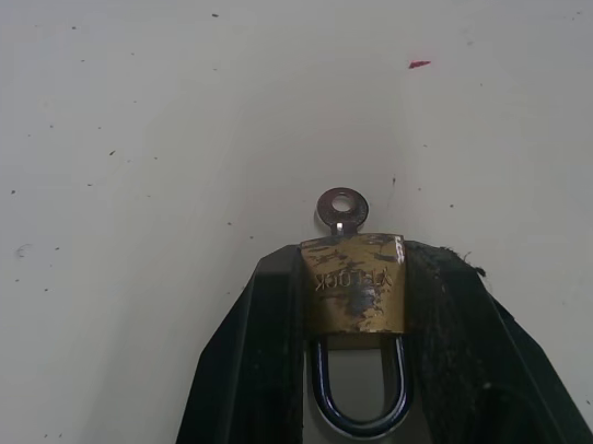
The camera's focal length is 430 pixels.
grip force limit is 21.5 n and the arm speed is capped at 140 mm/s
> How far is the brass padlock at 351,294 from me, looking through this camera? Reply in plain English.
From the lens, the brass padlock at 351,294 is about 89 mm away.
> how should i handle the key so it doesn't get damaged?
don't push it sideways or it could bend
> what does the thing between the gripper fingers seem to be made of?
metal, probably brass and steel
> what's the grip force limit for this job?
21.5 n
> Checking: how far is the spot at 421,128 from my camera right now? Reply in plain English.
The distance between the lens and the spot at 421,128 is 120 mm.
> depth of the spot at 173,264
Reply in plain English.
The spot at 173,264 has a depth from the camera of 108 mm.
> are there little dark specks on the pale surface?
yes, quite a few
